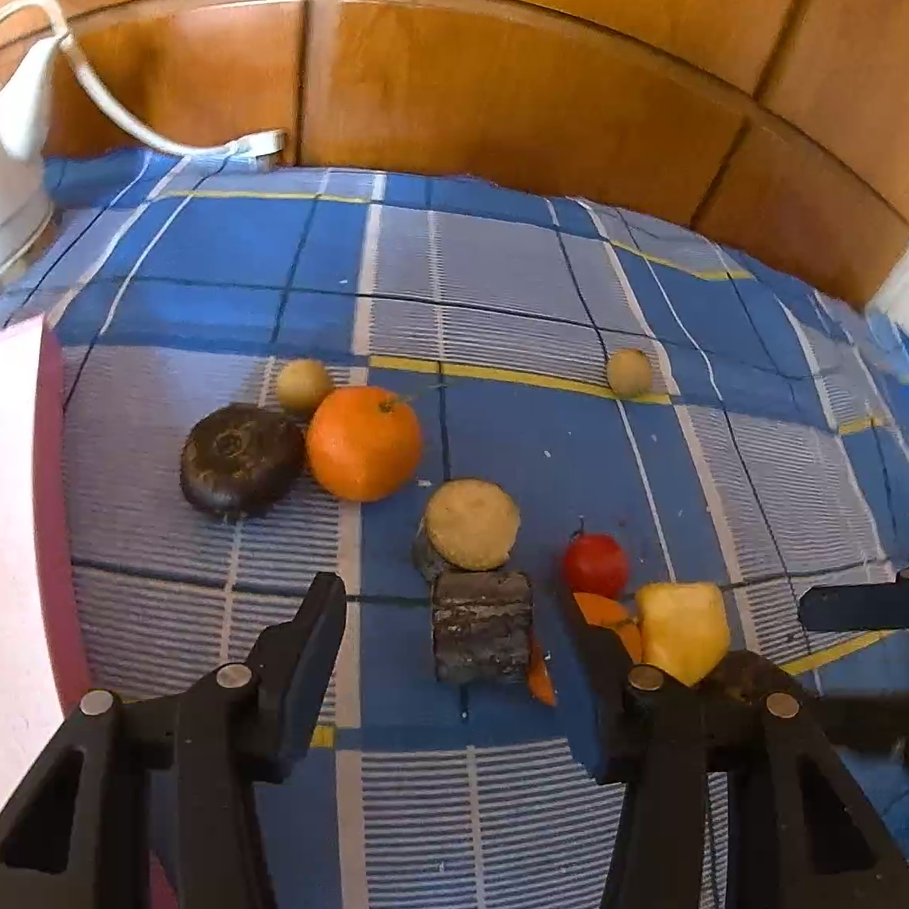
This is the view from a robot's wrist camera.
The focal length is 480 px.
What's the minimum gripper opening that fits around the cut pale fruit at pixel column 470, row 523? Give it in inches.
The physical width of the cut pale fruit at pixel column 470, row 523 comes out to 1.2 inches.
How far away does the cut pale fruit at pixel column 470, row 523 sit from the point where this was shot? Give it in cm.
The distance from the camera to the cut pale fruit at pixel column 470, row 523 is 15.5 centimeters.
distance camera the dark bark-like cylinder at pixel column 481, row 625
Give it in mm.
The camera is separated from the dark bark-like cylinder at pixel column 481, row 625 by 133 millimeters.
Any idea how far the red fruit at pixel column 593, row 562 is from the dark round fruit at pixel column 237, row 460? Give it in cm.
Taking depth into account, the red fruit at pixel column 593, row 562 and the dark round fruit at pixel column 237, row 460 are 12.6 centimeters apart.
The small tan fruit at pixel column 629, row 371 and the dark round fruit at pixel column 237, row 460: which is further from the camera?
Of the small tan fruit at pixel column 629, row 371 and the dark round fruit at pixel column 237, row 460, the one farther from the camera is the small tan fruit.
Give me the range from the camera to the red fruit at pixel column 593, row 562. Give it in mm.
The z-distance from the camera to the red fruit at pixel column 593, row 562 is 159 millimeters.
